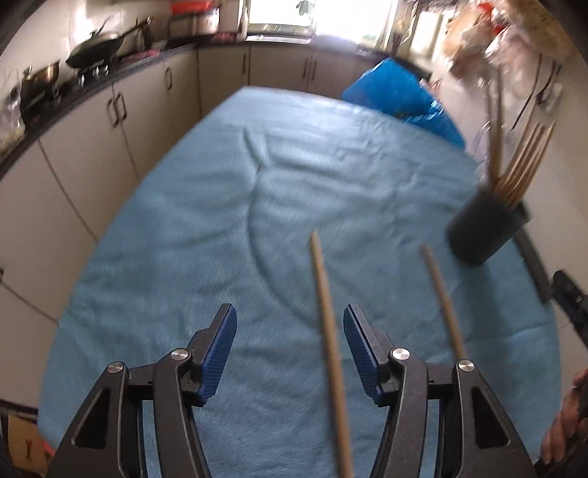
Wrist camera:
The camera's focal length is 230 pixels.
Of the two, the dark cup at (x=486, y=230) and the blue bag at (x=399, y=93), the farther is the blue bag.
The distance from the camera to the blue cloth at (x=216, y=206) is 0.227 m.
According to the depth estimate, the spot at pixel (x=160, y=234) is 0.196 m from the camera.
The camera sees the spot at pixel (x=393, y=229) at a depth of 0.245 m.
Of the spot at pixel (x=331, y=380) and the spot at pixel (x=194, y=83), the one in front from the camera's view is the spot at pixel (x=331, y=380).
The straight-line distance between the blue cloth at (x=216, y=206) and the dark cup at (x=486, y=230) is 0.295 m.
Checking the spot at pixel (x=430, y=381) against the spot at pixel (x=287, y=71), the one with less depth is the spot at pixel (x=430, y=381).
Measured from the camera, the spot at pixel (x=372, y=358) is 0.074 m away.
